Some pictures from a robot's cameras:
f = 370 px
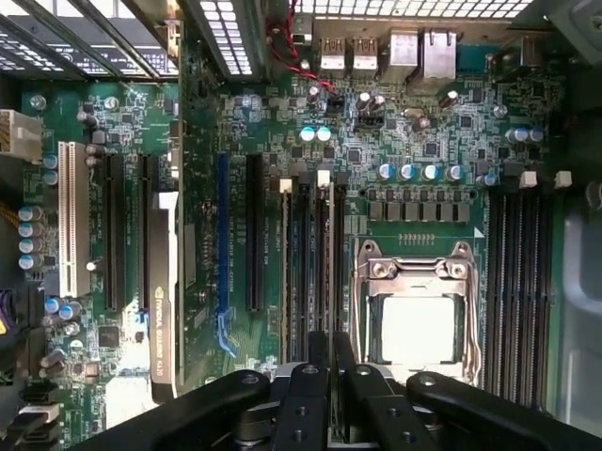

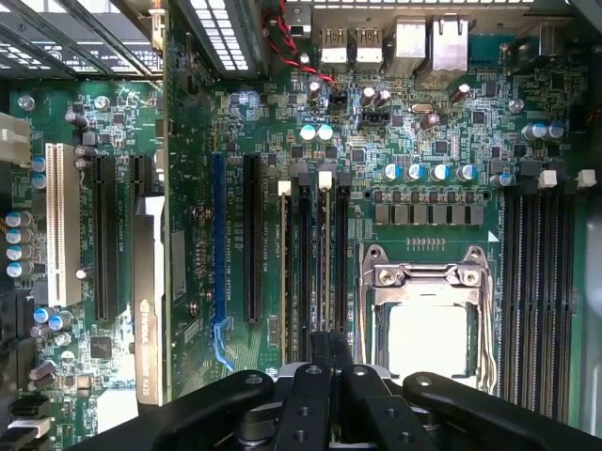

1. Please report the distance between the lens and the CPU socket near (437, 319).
It's roughly 20.1 centimeters from the lens.
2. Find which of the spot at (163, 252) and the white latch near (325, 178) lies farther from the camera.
I think the white latch near (325, 178).
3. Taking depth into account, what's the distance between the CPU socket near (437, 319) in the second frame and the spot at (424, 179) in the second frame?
That's roughly 7.7 centimeters.
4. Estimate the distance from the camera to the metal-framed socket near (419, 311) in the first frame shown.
Roughly 21.6 centimeters.
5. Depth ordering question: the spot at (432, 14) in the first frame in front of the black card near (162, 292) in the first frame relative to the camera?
No
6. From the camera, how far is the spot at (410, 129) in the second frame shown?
I'd say 20.4 centimeters.
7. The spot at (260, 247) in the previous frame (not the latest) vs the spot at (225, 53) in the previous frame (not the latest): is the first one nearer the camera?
No
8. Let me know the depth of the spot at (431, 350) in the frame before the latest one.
Approximately 21.7 centimeters.
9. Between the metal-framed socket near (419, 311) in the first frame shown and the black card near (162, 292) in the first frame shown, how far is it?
About 14.3 centimeters, straight-line.
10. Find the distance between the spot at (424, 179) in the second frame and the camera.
Close to 20.4 centimeters.
